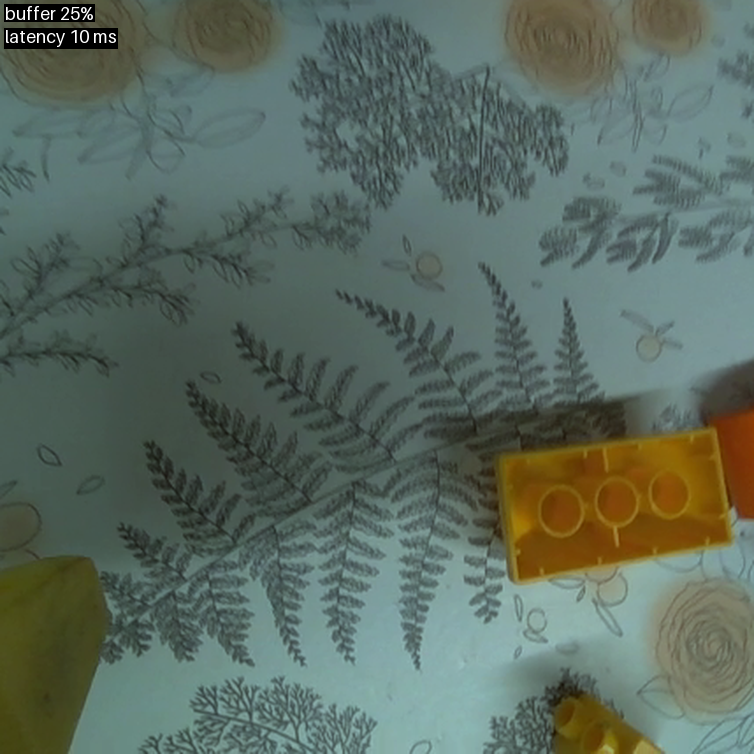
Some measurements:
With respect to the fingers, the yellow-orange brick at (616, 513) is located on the right.
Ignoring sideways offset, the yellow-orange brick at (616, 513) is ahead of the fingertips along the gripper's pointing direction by 0.073 m.
